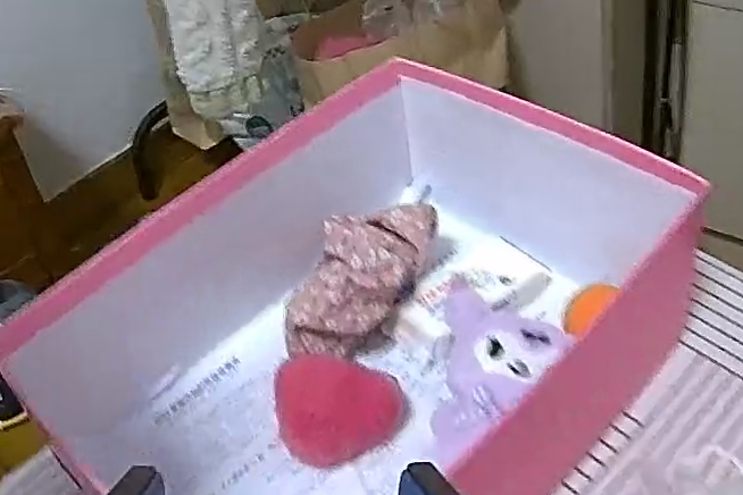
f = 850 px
the red pompom at pixel column 339, row 409_width:
6 centimetres.
